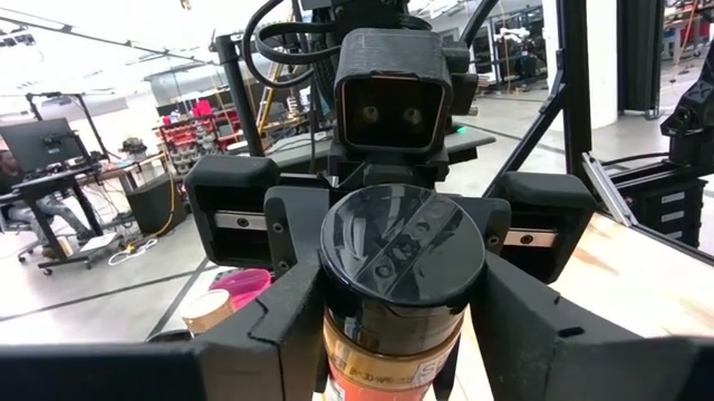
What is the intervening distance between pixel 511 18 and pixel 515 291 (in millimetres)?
5855

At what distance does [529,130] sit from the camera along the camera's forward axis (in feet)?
2.124

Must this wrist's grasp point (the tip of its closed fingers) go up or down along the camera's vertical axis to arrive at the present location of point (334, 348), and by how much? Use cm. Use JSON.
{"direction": "down", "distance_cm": 2.3}

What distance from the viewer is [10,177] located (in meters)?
3.244

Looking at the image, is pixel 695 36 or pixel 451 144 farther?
pixel 695 36

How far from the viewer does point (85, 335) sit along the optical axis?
2.339m

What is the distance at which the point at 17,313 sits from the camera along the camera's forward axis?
9.461 feet

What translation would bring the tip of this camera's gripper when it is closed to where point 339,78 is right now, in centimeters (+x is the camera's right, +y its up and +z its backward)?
(-1.8, 6.9, -3.4)

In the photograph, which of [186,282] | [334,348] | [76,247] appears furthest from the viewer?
[76,247]

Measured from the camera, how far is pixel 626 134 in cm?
335.1

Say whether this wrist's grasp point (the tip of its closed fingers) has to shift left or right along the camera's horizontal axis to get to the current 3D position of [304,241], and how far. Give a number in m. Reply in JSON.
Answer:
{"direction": "left", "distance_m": 0.033}

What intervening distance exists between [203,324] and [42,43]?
203.52 inches

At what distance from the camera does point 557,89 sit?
2.032ft

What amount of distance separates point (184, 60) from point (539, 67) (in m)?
4.770

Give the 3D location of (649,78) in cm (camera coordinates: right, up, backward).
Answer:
(289.5, 125.6, -357.2)

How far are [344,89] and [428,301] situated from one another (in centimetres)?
9.8

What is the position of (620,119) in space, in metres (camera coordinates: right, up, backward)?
(2.779, 0.900, -3.814)

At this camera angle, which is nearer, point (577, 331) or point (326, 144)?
point (577, 331)

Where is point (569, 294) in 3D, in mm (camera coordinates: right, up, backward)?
(275, -119, -471)

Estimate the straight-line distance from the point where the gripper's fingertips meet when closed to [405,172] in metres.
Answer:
0.071

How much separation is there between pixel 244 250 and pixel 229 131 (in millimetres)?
5339

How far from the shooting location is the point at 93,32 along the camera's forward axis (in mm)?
4049

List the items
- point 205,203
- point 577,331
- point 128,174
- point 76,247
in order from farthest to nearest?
point 128,174 → point 76,247 → point 205,203 → point 577,331

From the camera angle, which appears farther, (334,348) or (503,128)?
(503,128)

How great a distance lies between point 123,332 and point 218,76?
145.08 inches

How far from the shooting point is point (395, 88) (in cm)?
14.7

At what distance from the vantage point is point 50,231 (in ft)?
11.429
